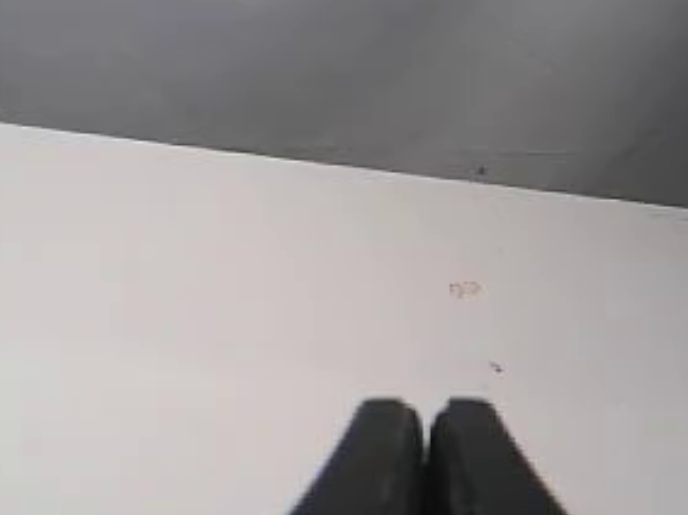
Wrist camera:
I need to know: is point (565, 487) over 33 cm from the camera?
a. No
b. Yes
b. Yes
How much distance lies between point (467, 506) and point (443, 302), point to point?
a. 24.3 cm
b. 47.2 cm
b. 47.2 cm
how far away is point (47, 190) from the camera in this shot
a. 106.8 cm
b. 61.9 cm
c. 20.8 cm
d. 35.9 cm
b. 61.9 cm
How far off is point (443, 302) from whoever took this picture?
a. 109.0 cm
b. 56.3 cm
b. 56.3 cm
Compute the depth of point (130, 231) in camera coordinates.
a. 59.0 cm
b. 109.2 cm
a. 59.0 cm
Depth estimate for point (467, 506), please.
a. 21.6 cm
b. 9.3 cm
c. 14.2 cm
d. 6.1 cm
b. 9.3 cm
